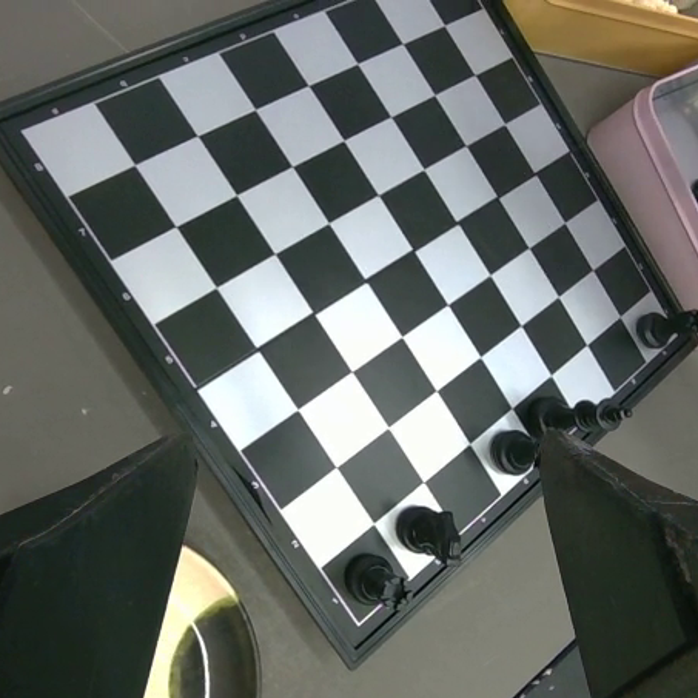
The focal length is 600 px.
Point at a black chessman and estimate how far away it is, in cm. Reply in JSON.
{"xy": [426, 532], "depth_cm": 29.9}
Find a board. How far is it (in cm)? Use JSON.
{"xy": [341, 219], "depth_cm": 32.7}
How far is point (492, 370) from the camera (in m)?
0.348
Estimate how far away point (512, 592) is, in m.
0.358
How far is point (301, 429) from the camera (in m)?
0.304
